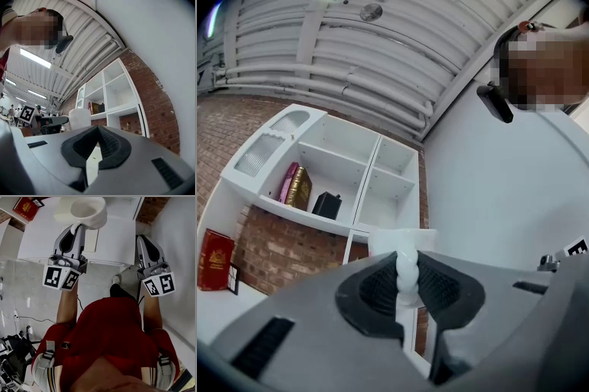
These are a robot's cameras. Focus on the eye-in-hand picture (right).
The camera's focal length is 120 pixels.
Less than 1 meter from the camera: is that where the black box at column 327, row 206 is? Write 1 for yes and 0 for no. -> 1
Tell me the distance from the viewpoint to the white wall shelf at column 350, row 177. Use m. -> 0.674
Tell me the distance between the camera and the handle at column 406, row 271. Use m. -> 0.100
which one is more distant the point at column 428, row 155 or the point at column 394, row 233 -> point at column 428, row 155
